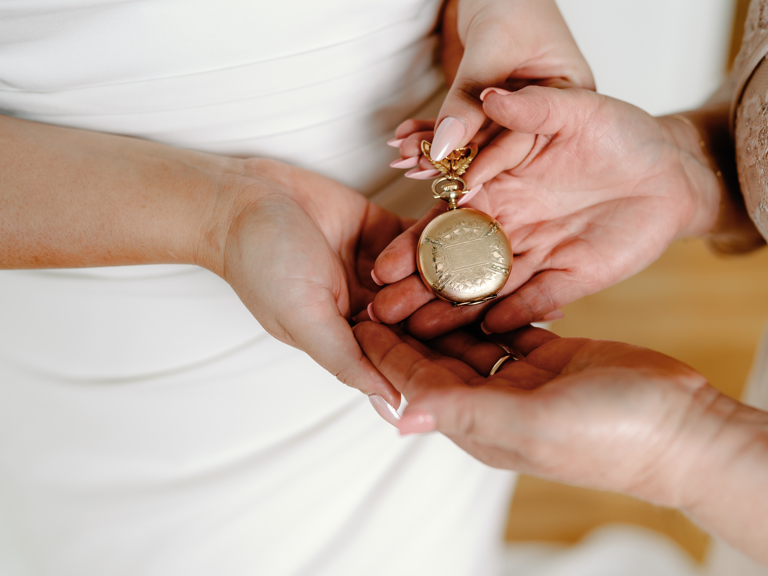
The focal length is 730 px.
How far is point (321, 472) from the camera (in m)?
0.321
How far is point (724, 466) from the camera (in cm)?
21.2
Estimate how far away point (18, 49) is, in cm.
27.3
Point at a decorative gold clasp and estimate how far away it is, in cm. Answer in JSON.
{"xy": [451, 172], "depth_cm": 29.9}
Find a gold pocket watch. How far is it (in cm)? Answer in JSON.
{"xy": [461, 240], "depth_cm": 29.2}
